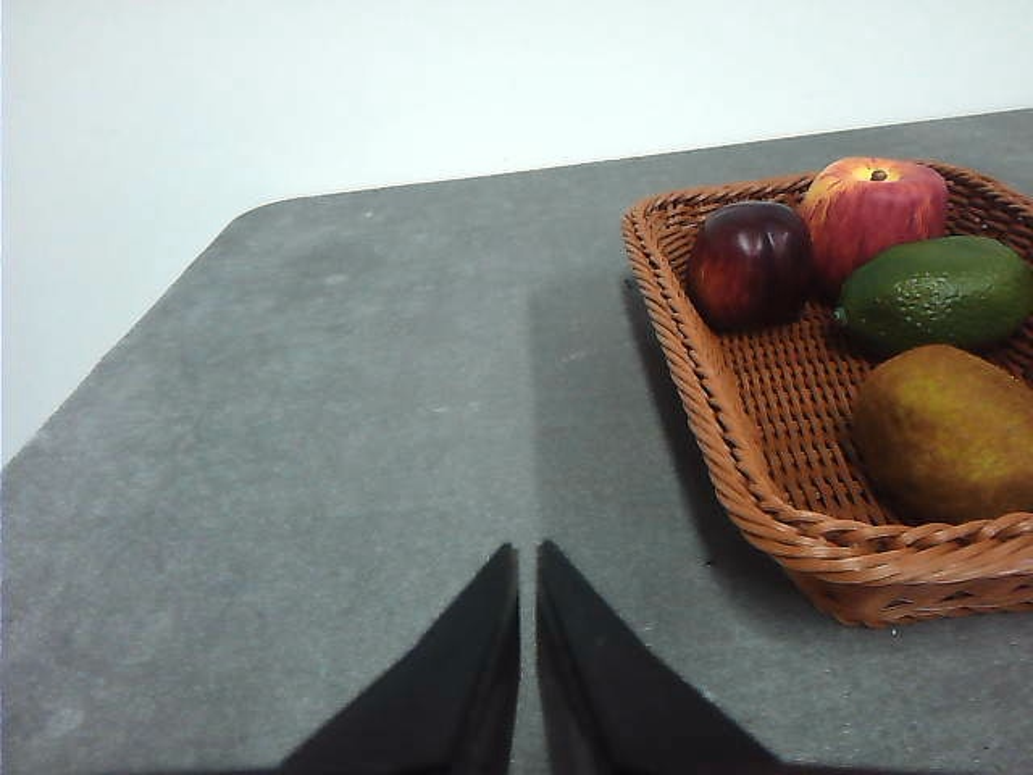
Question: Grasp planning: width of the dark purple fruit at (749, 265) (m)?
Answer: ~0.060 m.

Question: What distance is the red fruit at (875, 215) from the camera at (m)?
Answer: ~0.352 m.

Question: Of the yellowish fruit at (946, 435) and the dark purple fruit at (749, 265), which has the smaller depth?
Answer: The yellowish fruit.

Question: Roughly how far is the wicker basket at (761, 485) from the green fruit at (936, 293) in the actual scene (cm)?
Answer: ~16.3 cm.

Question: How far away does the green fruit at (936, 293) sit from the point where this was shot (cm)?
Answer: ~31.4 cm.

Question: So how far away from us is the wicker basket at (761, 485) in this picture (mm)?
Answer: ~211 mm.

